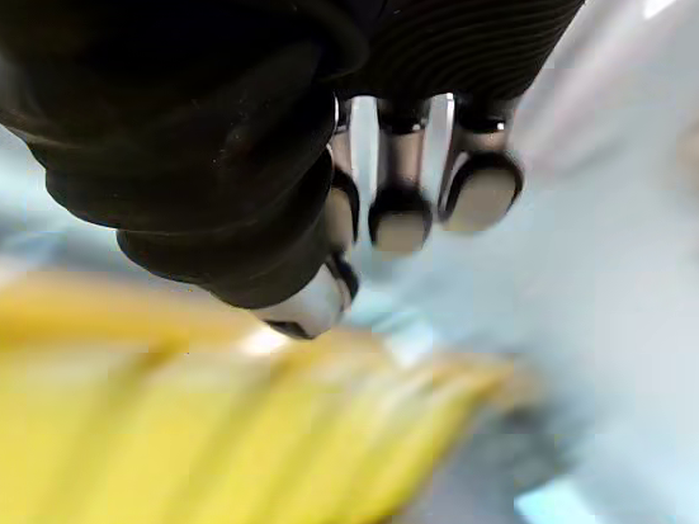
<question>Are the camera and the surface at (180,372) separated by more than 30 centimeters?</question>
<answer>No.</answer>
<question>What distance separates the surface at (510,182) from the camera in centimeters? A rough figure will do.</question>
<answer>10</answer>
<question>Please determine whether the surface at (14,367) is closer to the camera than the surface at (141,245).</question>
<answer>No.</answer>
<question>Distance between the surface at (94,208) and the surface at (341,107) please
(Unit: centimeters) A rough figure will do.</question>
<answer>6</answer>
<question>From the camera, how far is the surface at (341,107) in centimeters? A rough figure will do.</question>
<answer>9</answer>
